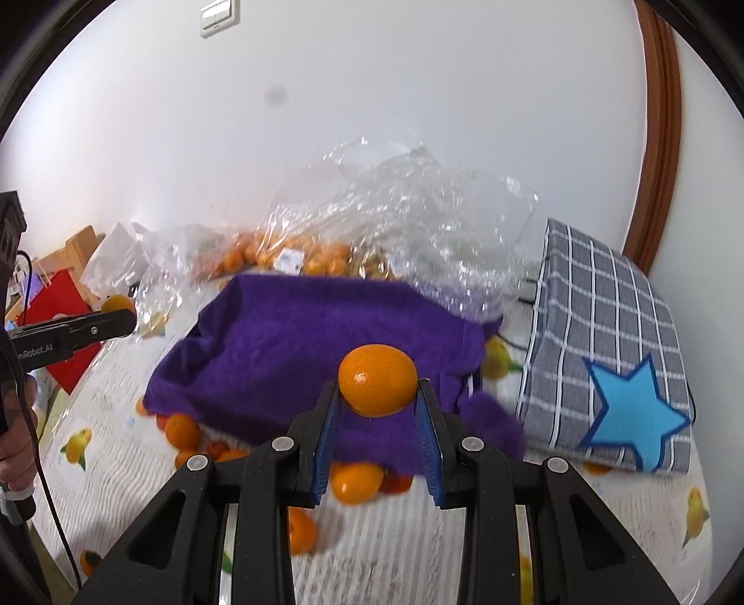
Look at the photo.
Against the larger yellow-orange fruit located at [378, 381], is the grey checked cloth located at [600, 312] positioned right or left in this shot? Answer: right
Hey, the place where the purple towel located at [259, 353] is: how would the grey checked cloth located at [600, 312] have to move to get there, in the camera's left/right, up/down and forward/back? Roughly is fine. Answer: left 417 mm / down 49 mm / forward 30 mm
Toward the larger yellow-orange fruit located at [378, 381]: does the purple towel located at [259, 353] go closer to the camera or farther from the camera? Answer: closer
